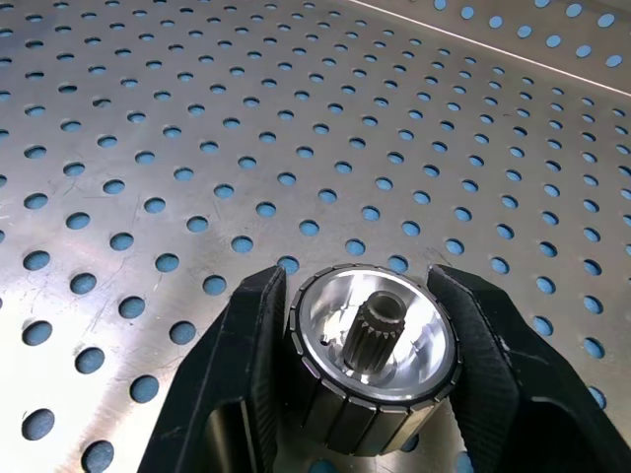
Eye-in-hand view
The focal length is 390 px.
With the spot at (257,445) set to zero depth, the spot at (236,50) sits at 12.3 cm.
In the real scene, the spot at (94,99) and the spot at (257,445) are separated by 15.3 cm, point to point.
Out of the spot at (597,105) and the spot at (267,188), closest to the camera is the spot at (267,188).
